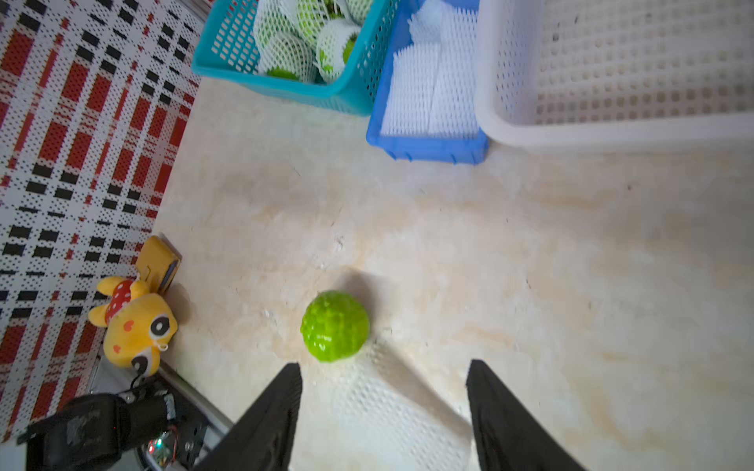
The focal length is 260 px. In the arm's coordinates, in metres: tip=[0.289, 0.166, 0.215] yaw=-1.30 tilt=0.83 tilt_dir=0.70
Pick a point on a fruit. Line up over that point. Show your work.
Fruit: pixel (336, 319)
Where the gripper would land: (464, 335)
Gap right in the image ≈ -0.122 m
Gap up in the image ≈ 0.014 m
Image right, in the arm's axes = (cos(yaw), sin(yaw)) = (cos(-1.30), sin(-1.30)) = (0.267, -0.964)
Image up, in the arm's axes = (-sin(yaw), cos(yaw)) = (0.964, 0.267)
Move = gap right · image right + gap up · image up = -0.122 · (0.267, -0.964) + 0.014 · (0.964, 0.267) = (-0.019, 0.121) m
New position = tip + move = (0.289, 0.166) + (-0.019, 0.121) = (0.270, 0.287) m
Length of the move = √((-0.019)² + 0.121²) = 0.122 m
Lined up to begin with (within 0.02 m)? 0.122 ≥ 0.02, so no
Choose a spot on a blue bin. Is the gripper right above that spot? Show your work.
Blue bin: pixel (454, 151)
Where the gripper would land: (464, 335)
Gap right in the image ≈ 0.012 m (measured parallel to the ground, though from here the point appears left of the landing spot)
Gap up in the image ≈ 0.168 m
Image right, in the arm's axes = (cos(yaw), sin(yaw)) = (cos(-1.30), sin(-1.30)) = (0.267, -0.964)
Image up, in the arm's axes = (-sin(yaw), cos(yaw)) = (0.964, 0.267)
Move = gap right · image right + gap up · image up = 0.012 · (0.267, -0.964) + 0.168 · (0.964, 0.267) = (0.165, 0.033) m
New position = tip + move = (0.289, 0.166) + (0.165, 0.033) = (0.454, 0.199) m
Length of the move = √(0.165² + 0.033²) = 0.168 m
Lined up (within 0.02 m)? 0.168 ≥ 0.02, so no
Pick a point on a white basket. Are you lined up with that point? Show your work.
White basket: pixel (608, 74)
Where the gripper would land: (464, 335)
Gap right in the image ≈ 0.161 m
Gap up in the image ≈ 0.237 m
Image right, in the arm's axes = (cos(yaw), sin(yaw)) = (cos(-1.30), sin(-1.30)) = (0.267, -0.964)
Image up, in the arm's axes = (-sin(yaw), cos(yaw)) = (0.964, 0.267)
Move = gap right · image right + gap up · image up = 0.161 · (0.267, -0.964) + 0.237 · (0.964, 0.267) = (0.271, -0.092) m
New position = tip + move = (0.289, 0.166) + (0.271, -0.092) = (0.560, 0.074) m
Length of the move = √(0.271² + (-0.092)²) = 0.286 m
Lined up (within 0.02 m)? 0.286 ≥ 0.02, so no
